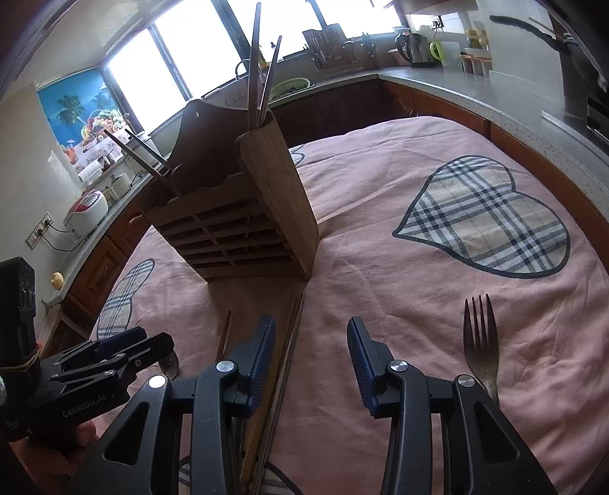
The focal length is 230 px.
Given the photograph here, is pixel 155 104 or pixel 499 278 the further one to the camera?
pixel 155 104

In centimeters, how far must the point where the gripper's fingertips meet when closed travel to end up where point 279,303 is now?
8.8

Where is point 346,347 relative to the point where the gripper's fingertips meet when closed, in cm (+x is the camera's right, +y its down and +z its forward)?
(2.6, 2.7, 3.3)

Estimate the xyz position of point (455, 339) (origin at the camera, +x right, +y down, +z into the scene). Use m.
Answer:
(0.101, 0.055, 0.133)

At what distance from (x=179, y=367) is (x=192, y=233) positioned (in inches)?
5.48

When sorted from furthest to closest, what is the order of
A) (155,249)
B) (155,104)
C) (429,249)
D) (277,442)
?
(155,104)
(155,249)
(429,249)
(277,442)

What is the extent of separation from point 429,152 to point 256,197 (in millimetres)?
284

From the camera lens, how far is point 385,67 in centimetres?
109.3

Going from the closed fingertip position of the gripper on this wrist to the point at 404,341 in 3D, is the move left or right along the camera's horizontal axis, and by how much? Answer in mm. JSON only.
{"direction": "right", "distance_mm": 66}

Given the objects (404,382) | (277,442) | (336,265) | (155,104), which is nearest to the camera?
(404,382)

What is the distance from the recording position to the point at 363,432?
116 millimetres

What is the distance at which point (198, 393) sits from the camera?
60mm

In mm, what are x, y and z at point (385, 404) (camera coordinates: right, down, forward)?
(26, 48, 66)

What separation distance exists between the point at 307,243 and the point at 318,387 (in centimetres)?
13.0

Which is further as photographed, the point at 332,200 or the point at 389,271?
the point at 332,200

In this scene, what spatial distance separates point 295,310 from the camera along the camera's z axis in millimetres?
202

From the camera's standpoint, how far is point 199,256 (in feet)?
0.782

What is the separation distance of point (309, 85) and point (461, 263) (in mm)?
1445

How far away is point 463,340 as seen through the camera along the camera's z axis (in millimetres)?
130

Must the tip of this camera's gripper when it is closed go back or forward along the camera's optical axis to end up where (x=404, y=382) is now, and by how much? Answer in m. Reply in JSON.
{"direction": "back", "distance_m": 0.061}

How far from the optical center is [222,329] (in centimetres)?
21.3

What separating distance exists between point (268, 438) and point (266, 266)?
0.154m

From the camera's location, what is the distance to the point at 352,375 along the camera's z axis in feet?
0.480

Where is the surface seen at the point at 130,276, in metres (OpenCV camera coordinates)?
(-0.373, 0.032, 0.385)

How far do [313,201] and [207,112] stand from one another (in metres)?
0.176

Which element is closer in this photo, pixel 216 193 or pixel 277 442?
pixel 277 442

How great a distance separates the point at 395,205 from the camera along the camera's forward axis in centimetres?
24.5
